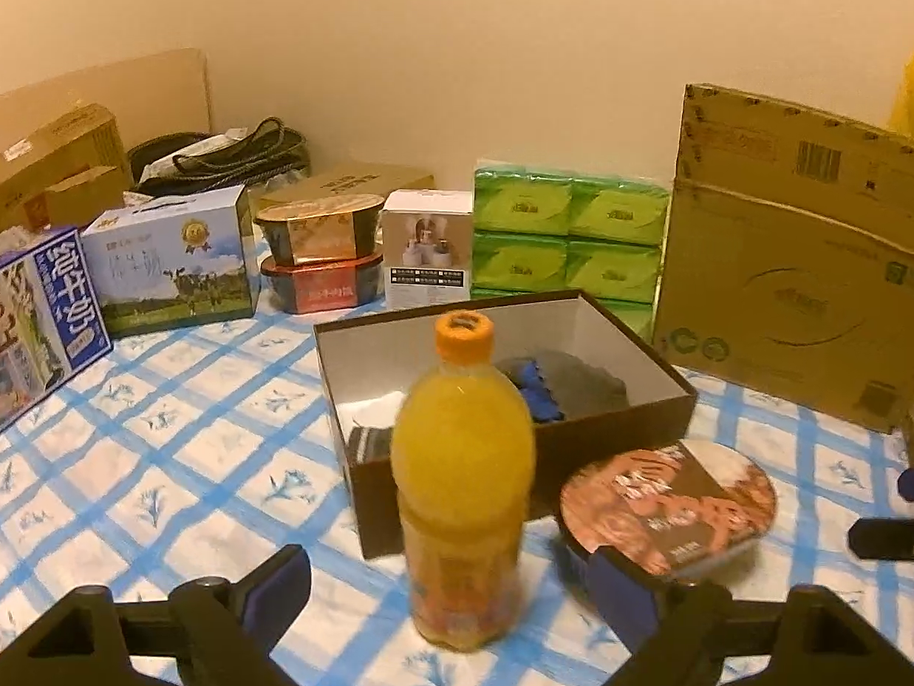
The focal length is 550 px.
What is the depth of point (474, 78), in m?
1.163
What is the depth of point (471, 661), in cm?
41.3
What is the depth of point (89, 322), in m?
0.745
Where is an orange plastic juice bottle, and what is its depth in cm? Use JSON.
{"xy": [462, 485], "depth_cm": 31.1}
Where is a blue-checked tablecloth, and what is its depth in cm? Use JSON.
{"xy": [133, 485], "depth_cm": 55.5}
